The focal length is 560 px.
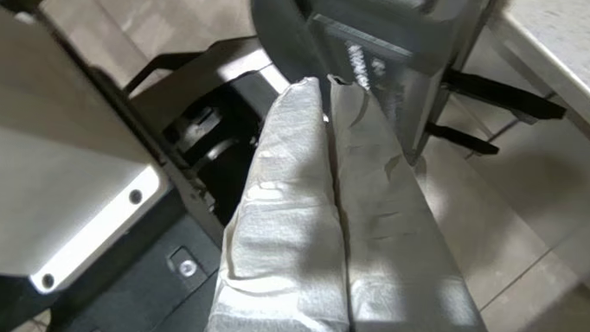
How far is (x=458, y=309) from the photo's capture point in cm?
8.0

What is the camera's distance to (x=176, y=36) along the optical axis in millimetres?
1340

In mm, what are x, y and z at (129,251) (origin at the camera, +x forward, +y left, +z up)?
(412, 122, -63)

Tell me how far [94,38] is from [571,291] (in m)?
1.227

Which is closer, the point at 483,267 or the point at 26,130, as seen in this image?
the point at 26,130

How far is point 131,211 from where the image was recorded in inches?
16.17

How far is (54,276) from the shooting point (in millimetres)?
416

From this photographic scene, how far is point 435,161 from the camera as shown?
3.901 ft

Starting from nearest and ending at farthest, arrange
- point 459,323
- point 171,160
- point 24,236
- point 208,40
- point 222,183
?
point 459,323, point 24,236, point 171,160, point 222,183, point 208,40

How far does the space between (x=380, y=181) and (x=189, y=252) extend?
319 mm

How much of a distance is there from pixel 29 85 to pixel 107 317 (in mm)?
182

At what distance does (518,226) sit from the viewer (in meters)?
1.147

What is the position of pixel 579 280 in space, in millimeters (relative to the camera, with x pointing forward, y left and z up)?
(1121, -550, -221)

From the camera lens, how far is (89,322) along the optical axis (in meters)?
0.417

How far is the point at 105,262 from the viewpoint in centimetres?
41.6

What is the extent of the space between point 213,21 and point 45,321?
1.001m

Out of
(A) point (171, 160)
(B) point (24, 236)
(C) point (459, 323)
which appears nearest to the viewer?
(C) point (459, 323)

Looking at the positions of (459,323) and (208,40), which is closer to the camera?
(459,323)

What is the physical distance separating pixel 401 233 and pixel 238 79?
0.961m

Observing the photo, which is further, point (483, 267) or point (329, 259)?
point (483, 267)

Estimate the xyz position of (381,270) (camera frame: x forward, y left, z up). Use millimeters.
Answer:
(84, -12, -15)

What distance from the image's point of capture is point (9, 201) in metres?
0.314

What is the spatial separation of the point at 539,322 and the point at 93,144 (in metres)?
1.048
